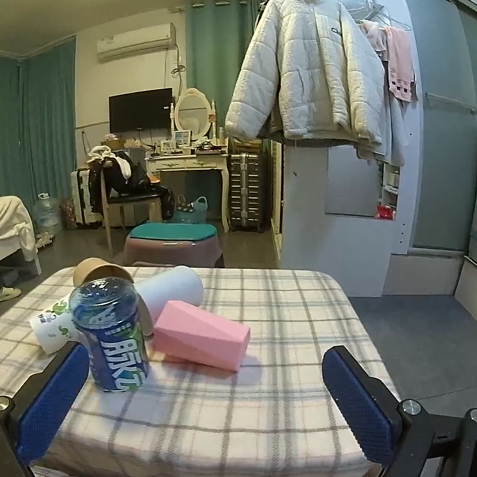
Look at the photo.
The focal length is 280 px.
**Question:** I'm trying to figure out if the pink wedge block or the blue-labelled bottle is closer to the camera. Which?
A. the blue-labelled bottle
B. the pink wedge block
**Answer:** A. the blue-labelled bottle

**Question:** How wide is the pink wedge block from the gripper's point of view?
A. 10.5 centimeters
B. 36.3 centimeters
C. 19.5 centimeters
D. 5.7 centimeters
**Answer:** D. 5.7 centimeters

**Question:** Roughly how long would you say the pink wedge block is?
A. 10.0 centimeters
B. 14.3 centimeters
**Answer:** A. 10.0 centimeters

